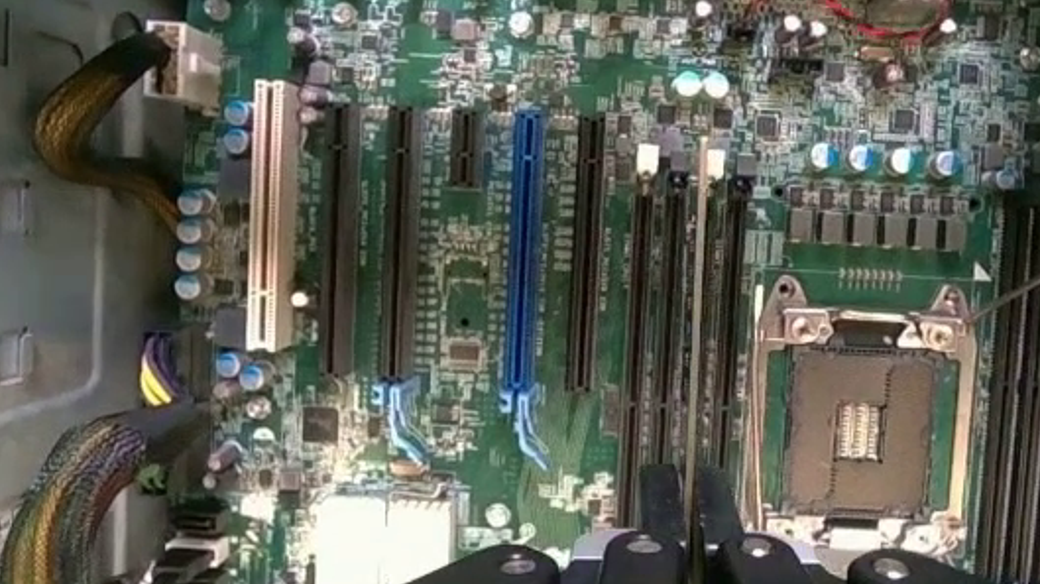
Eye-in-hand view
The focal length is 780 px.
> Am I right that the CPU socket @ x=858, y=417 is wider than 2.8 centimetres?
yes
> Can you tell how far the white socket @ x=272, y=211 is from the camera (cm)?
23.7 centimetres
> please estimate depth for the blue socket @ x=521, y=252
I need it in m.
0.246 metres
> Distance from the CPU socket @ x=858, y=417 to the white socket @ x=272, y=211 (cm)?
20.0 centimetres
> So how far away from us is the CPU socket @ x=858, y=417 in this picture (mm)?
259 millimetres
